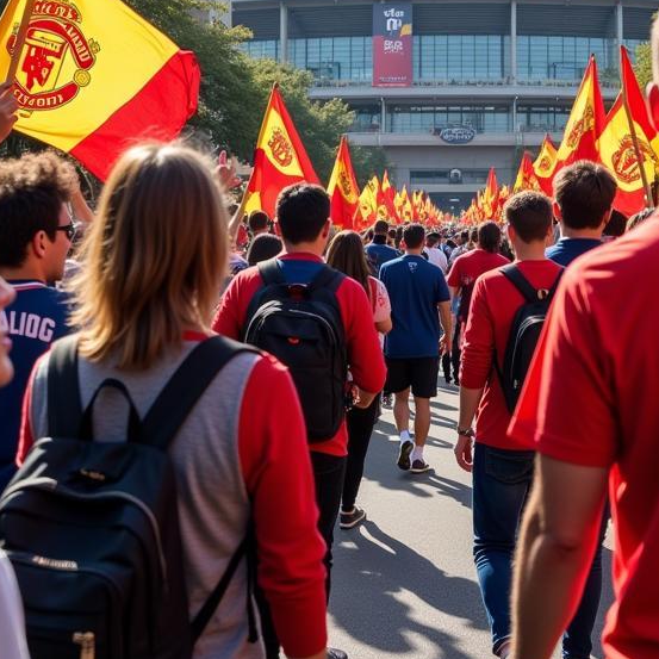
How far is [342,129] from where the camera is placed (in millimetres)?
56921

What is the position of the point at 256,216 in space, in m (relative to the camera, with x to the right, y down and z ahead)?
(-0.65, -1.02, 10.66)

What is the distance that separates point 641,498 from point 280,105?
948 cm

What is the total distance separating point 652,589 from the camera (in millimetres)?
2030

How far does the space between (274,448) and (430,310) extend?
7341 mm

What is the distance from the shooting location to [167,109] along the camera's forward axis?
19.5ft

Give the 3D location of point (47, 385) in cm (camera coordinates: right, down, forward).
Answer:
(-54, 11, 234)

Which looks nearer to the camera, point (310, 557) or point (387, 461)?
point (310, 557)

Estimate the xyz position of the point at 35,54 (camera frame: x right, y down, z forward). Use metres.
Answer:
(-1.44, -1.35, 5.79)

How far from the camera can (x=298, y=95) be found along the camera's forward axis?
47.2 m

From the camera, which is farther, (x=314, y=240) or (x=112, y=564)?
(x=314, y=240)

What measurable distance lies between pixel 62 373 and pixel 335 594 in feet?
13.8

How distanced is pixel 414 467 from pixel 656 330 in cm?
767

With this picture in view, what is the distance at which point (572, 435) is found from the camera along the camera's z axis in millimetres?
2055

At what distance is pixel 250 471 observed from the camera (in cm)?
223

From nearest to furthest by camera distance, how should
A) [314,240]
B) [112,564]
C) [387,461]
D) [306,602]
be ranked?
[112,564], [306,602], [314,240], [387,461]

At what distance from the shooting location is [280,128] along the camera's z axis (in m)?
11.1

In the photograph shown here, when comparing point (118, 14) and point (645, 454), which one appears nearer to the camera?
point (645, 454)

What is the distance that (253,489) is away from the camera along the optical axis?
7.40ft

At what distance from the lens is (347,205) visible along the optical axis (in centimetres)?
1622

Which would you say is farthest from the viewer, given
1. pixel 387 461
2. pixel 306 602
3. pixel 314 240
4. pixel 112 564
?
pixel 387 461

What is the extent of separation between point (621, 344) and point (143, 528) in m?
0.86

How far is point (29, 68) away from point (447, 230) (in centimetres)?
2762
